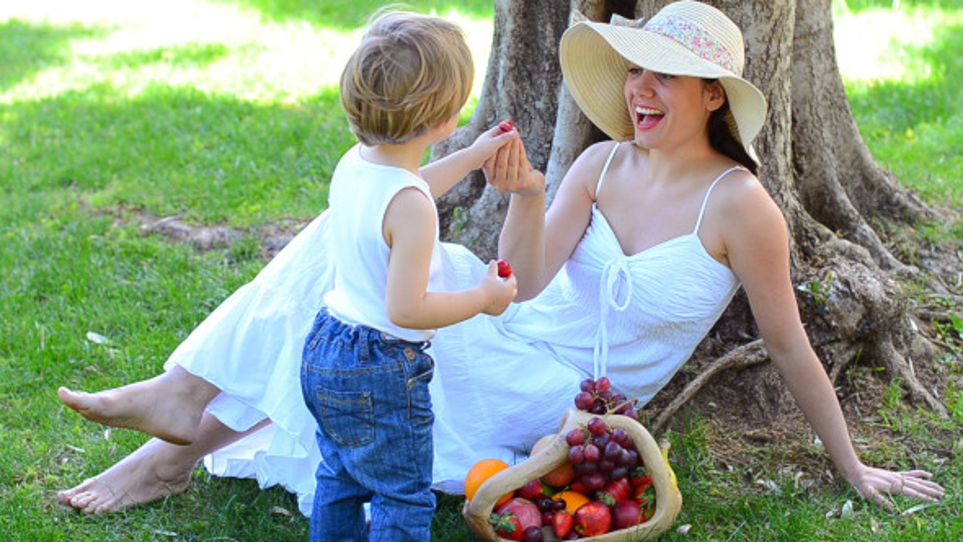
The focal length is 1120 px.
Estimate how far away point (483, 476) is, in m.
2.90
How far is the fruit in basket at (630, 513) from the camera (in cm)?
275.2
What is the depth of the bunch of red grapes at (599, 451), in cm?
275.4
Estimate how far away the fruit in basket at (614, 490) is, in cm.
277.5
